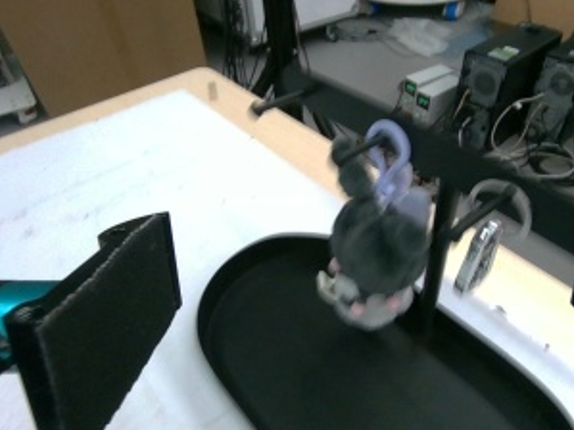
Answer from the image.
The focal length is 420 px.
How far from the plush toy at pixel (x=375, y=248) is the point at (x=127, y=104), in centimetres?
56.5 cm
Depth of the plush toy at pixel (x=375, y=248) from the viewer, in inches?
9.1 in
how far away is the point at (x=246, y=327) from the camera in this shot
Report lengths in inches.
13.5 in
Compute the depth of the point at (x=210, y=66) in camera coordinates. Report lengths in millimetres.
2245 mm
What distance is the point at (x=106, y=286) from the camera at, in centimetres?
7.0 cm
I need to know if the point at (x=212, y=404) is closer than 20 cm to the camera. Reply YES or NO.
NO
